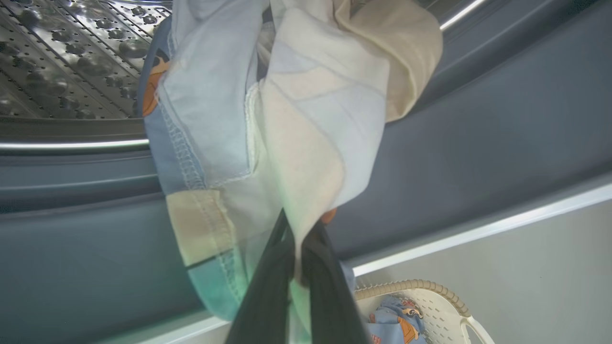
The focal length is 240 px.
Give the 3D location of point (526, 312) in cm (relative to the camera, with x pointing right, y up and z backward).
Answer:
(36.2, -24.1, -36.1)

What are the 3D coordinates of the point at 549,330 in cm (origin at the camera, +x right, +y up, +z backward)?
(40.0, -27.0, -35.3)

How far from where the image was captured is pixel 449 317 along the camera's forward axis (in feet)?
0.864

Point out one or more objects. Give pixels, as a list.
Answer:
- grey rubber seal [478, 143]
- steel drum [58, 57]

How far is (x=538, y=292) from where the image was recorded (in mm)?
371

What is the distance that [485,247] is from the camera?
39.3 centimetres

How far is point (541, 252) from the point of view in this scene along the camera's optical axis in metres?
0.389

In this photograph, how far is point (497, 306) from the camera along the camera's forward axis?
1.196 feet

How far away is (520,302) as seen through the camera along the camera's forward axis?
36.6 centimetres

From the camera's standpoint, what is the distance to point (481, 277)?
0.377 metres

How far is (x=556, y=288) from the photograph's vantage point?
14.64 inches
